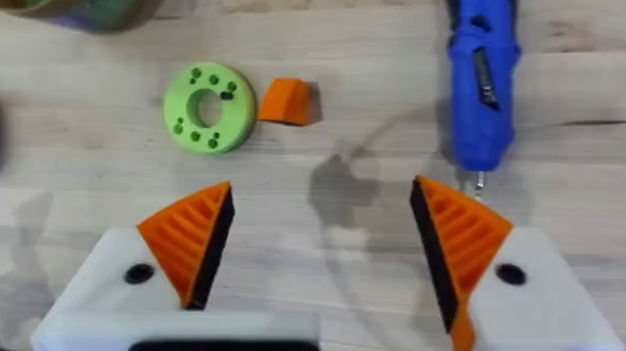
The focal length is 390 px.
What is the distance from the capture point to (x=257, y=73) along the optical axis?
38.0 cm

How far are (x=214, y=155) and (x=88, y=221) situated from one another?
167 millimetres

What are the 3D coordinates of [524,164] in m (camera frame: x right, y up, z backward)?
(0.181, 0.009, -0.337)

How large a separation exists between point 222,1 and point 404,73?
19.1 cm

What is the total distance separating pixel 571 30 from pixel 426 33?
11.6cm

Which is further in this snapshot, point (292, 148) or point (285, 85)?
point (292, 148)

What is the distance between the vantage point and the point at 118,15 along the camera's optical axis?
0.38 meters

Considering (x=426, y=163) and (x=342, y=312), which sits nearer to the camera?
(x=426, y=163)

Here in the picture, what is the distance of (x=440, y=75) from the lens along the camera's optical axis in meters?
0.35

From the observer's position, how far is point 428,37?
346 mm

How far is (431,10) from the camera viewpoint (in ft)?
1.13

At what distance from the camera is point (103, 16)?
361 millimetres

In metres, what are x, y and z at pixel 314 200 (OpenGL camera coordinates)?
(0.002, -0.024, -0.378)

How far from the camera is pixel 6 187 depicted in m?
0.45

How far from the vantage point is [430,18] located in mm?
345

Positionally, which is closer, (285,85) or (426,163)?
(285,85)

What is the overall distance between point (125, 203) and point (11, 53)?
21.6 centimetres

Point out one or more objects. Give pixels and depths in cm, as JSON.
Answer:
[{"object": "screwdriver", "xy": [481, 73], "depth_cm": 30.0}, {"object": "green disc", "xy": [211, 108], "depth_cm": 39.0}]
